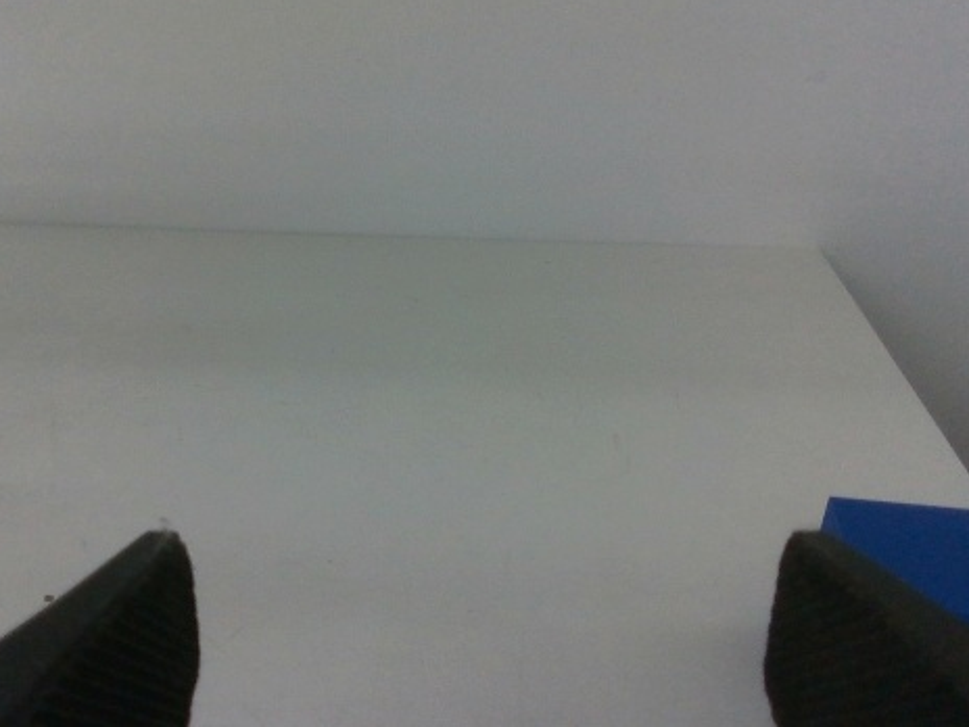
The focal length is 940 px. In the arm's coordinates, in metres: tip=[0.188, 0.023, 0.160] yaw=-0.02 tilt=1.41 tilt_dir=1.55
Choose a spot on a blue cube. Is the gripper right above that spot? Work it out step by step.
Blue cube: pixel (930, 571)
Where the gripper would land: below the image
Gap right in the image ~ 0.143 m
Gap up in the image ~ 0.126 m
Image right, in the arm's axes = (cos(yaw), sin(yaw)) = (cos(-0.02), sin(-0.02)) = (1.000, -0.020)
Image up, in the arm's axes = (-sin(yaw), cos(yaw)) = (0.020, 1.000)
Move = gap right * image right + gap up * image up = 0.143 * (1.000, -0.020) + 0.126 * (0.020, 1.000) = (0.146, 0.123) m
Target = tip + move = (0.188, 0.023) + (0.146, 0.123) = (0.334, 0.146) m
Length of the move = sqrt(0.146**2 + 0.123**2) = 0.191 m
Lined up (within 0.02 m)? 0.191 >= 0.02, so no
